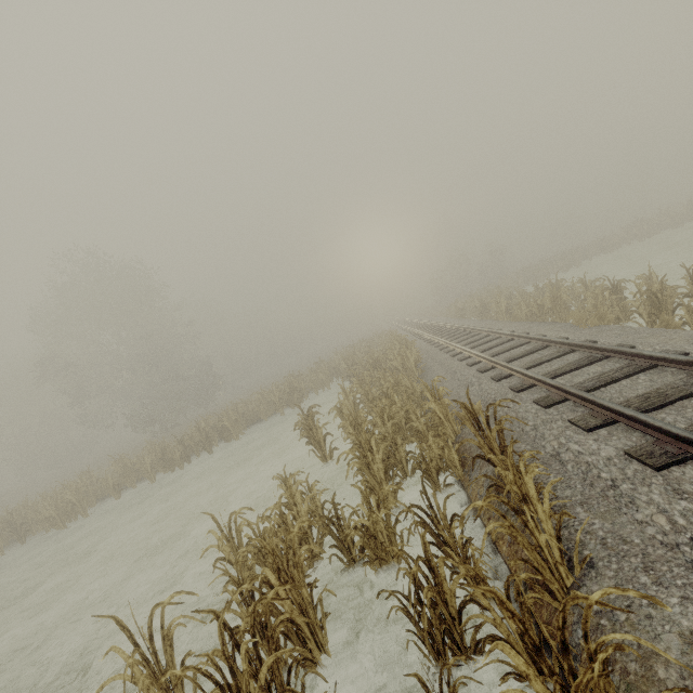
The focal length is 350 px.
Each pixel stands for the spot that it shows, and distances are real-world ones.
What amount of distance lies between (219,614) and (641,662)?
324 cm

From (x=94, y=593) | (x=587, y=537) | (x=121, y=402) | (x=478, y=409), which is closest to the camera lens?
(x=587, y=537)

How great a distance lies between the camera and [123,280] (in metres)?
34.6

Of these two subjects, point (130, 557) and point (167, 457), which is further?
point (167, 457)

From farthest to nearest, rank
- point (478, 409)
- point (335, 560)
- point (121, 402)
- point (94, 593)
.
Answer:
1. point (121, 402)
2. point (94, 593)
3. point (478, 409)
4. point (335, 560)

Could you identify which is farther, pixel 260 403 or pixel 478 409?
pixel 260 403

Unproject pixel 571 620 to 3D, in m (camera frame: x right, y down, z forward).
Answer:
(1.96, 2.39, 3.02)

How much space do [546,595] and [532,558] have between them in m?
0.38

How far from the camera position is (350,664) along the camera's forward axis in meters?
4.23

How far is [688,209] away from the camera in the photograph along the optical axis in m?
28.2

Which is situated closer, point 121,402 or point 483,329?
point 483,329

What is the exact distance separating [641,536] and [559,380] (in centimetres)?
431

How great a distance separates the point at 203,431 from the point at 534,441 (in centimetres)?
1725

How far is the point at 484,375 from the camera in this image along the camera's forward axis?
9570mm

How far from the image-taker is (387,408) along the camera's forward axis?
932 centimetres

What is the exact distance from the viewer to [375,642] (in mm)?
4371

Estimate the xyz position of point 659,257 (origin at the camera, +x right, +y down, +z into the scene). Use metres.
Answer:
(20.09, -5.72, 22.20)

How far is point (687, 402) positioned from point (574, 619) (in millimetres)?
3486

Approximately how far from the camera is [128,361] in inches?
1358

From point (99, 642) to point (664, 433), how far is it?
10.1m

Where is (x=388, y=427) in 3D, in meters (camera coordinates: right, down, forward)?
(1.01, 1.95, 8.39)
